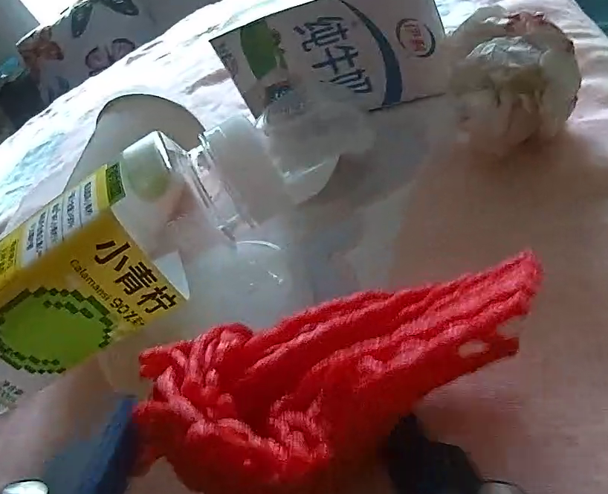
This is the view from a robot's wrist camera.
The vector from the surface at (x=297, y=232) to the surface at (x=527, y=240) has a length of 94 mm.
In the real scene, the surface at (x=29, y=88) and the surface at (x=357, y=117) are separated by 1642 mm, point to point.
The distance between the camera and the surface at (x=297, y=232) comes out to 194 mm.
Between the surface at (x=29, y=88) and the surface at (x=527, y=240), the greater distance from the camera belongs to the surface at (x=29, y=88).
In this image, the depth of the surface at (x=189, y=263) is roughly 212 mm.
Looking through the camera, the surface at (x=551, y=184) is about 149 mm away.
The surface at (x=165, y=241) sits 157 mm from the camera.
